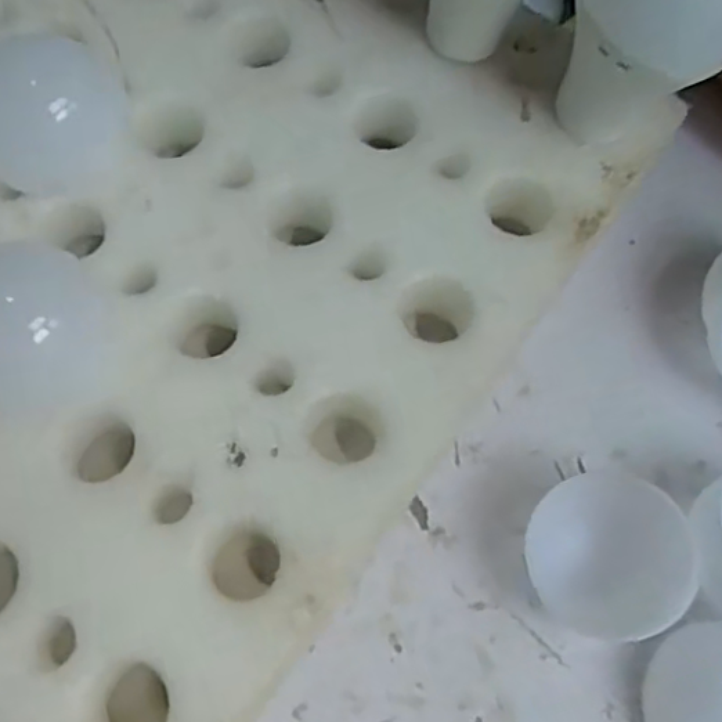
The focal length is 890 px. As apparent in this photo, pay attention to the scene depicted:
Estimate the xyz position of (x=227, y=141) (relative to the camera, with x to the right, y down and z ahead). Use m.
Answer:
(-0.058, -0.095, 0.381)

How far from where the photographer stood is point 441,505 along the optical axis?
40.2cm

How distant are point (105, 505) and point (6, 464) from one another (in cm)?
4.0

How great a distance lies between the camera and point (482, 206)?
1.243 feet

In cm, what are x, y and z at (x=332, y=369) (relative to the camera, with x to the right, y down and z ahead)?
(-1.1, 0.3, 34.4)

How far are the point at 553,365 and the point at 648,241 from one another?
91mm

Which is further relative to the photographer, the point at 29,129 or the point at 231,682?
the point at 29,129

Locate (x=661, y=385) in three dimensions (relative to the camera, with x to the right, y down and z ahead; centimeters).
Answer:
(14.5, 1.2, 43.1)

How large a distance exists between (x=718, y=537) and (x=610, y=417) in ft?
0.240

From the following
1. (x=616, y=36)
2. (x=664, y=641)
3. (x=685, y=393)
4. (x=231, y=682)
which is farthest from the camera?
(x=685, y=393)

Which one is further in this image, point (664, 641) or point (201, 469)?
point (664, 641)

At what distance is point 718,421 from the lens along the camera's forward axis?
42.7 cm

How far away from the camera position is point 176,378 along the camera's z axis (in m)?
0.339

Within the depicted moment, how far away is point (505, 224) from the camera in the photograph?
1.232 feet

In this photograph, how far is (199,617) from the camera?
310 millimetres

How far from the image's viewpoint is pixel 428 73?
399 mm

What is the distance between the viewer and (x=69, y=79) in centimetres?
35.2

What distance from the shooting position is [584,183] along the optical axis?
1.244 feet

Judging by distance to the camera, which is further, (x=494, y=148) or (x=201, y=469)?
(x=494, y=148)

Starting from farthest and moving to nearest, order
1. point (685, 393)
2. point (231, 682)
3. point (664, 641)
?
point (685, 393) → point (664, 641) → point (231, 682)

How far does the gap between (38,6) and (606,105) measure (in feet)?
0.818

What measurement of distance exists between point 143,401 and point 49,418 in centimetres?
3.5

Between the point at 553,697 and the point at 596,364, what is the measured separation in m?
0.153
